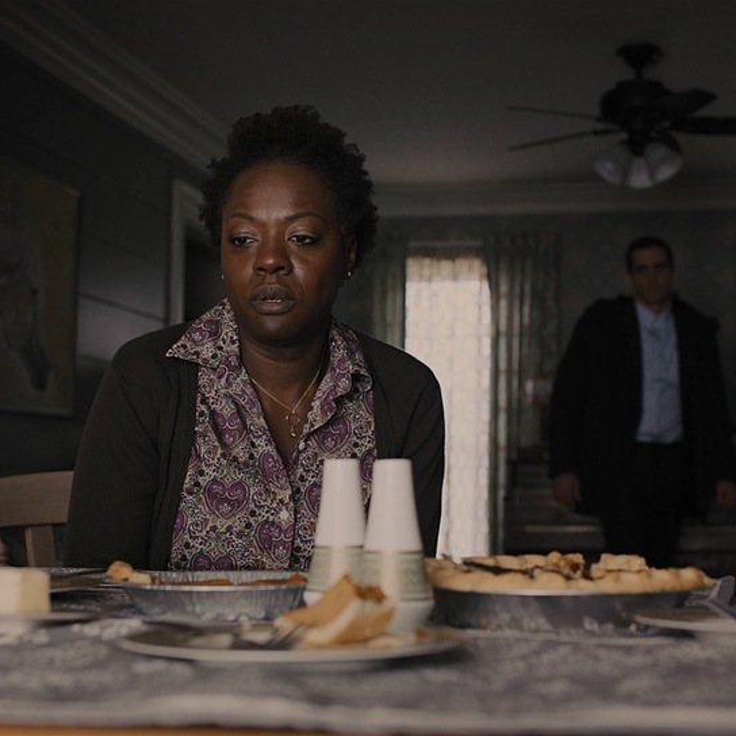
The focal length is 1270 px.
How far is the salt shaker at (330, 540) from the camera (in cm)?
101.4
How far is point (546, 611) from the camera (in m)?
1.02
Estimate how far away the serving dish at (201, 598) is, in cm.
106.4
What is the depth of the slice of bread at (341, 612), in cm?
84.5
